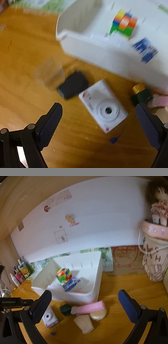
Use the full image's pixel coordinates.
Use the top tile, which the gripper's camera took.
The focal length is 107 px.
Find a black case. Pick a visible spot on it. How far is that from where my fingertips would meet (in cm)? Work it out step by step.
Where the fingertips would meet: pixel (97, 103), depth ≈ 13.1 cm
Black case: pixel (73, 85), depth ≈ 18.8 cm
Ahead = object depth − fingertip depth = 18.8 − 13.1 = 5.7 cm
Right of the fingertips ≈ -4.3 cm
Down from the fingertips ≈ -1.7 cm
Straight-line distance = √(ahead² + right² + down²) = √(5.7² + (-4.3)² + (-1.7)²) = 7.3 cm
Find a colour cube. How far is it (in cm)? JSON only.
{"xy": [124, 24], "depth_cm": 22.3}
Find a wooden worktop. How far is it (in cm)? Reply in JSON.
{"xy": [10, 66], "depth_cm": 19.7}
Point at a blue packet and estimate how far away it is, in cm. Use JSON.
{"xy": [146, 50], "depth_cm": 23.6}
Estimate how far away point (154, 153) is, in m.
0.187
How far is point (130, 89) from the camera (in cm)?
23.1
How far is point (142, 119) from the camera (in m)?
0.090
